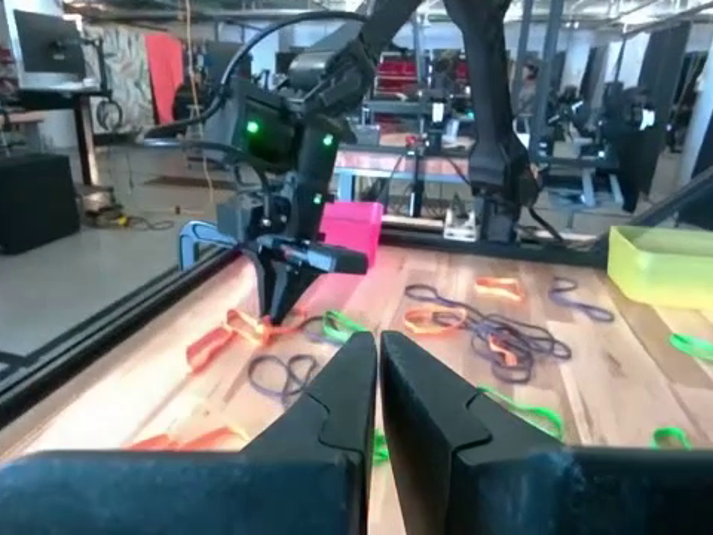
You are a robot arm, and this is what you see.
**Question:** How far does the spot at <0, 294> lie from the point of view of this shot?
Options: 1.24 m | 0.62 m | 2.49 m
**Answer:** 2.49 m

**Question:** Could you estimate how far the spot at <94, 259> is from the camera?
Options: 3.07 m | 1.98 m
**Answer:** 3.07 m

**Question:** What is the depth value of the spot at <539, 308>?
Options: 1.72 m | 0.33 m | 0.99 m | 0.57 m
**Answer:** 0.57 m

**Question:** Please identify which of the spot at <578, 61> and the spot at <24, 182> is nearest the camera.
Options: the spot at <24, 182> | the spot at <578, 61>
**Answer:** the spot at <24, 182>

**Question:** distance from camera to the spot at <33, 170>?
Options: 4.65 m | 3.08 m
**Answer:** 3.08 m

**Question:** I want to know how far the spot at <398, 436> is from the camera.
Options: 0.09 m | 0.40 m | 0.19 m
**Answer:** 0.09 m

